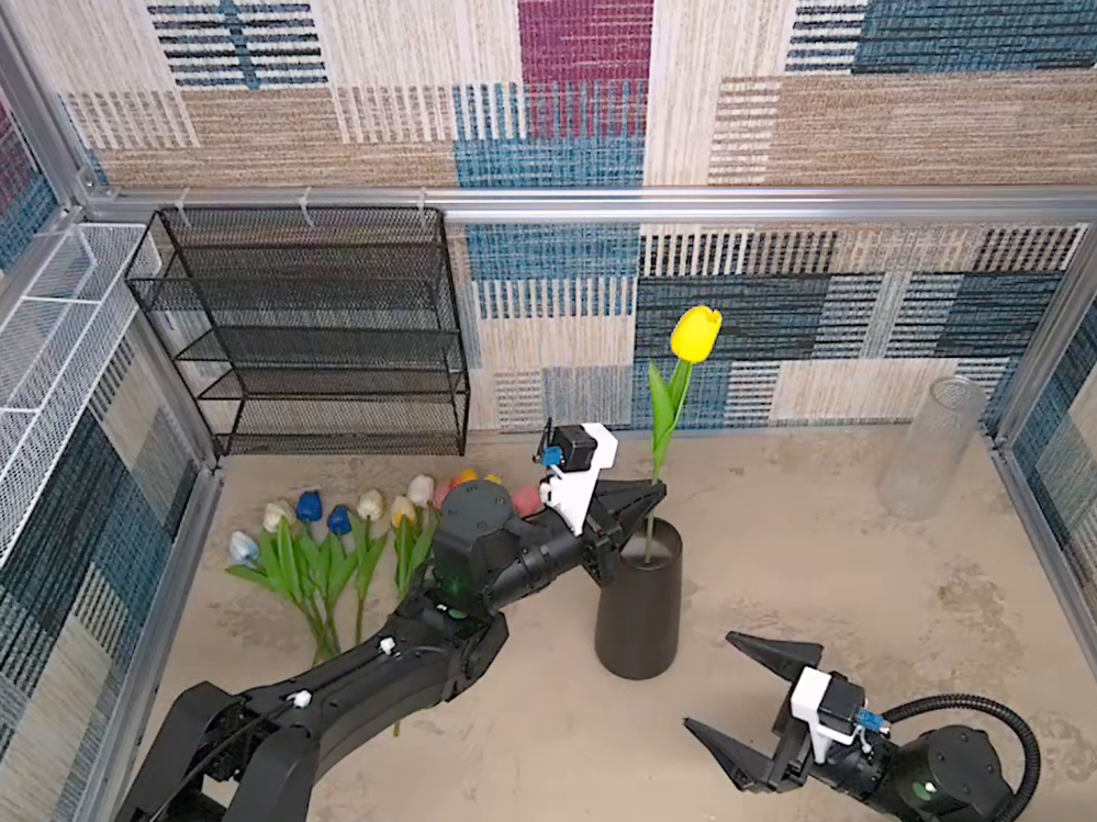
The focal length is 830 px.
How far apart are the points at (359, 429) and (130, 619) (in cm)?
40.5
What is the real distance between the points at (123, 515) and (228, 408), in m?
0.237
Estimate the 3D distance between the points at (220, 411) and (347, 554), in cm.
33.2
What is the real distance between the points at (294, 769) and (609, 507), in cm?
35.6
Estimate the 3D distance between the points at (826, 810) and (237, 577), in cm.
75.7
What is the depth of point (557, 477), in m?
0.689
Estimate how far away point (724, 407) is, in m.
1.263
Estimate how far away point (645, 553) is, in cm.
84.4
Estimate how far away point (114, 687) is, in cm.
101.2
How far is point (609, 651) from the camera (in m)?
0.996
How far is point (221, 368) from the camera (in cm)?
115.9
